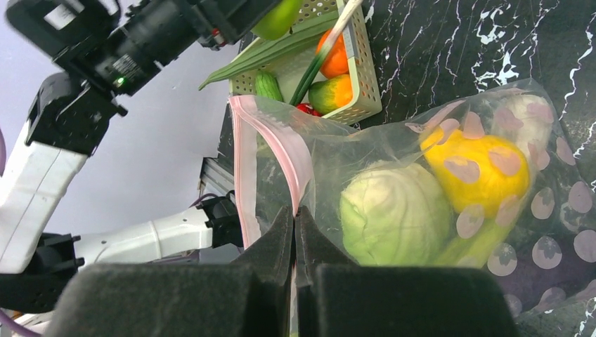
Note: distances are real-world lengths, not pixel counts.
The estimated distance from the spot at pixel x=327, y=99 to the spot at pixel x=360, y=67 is 67 mm.
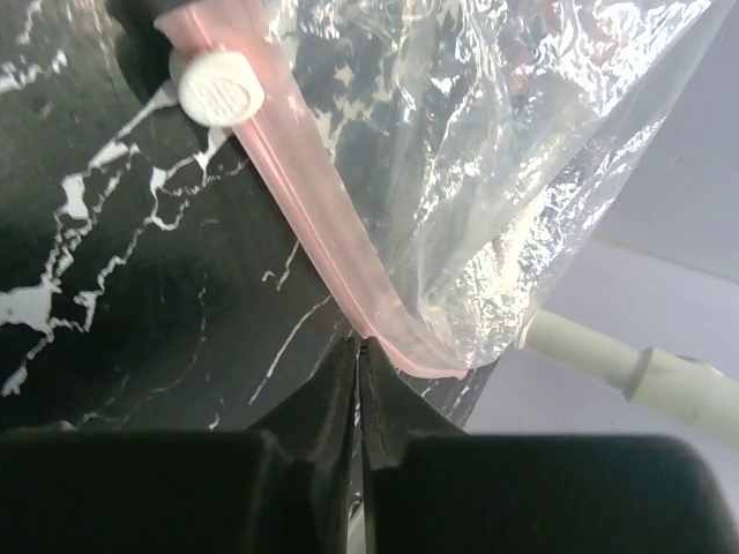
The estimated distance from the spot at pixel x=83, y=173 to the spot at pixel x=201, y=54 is 29 mm.
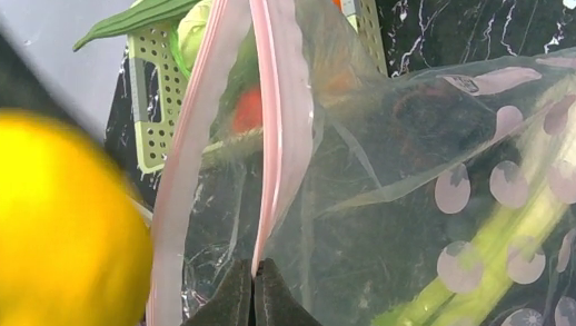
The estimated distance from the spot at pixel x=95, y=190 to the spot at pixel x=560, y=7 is 379 mm.
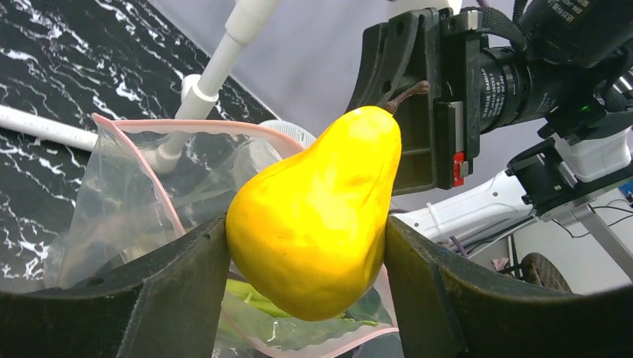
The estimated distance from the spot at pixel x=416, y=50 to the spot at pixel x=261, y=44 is 613 mm.
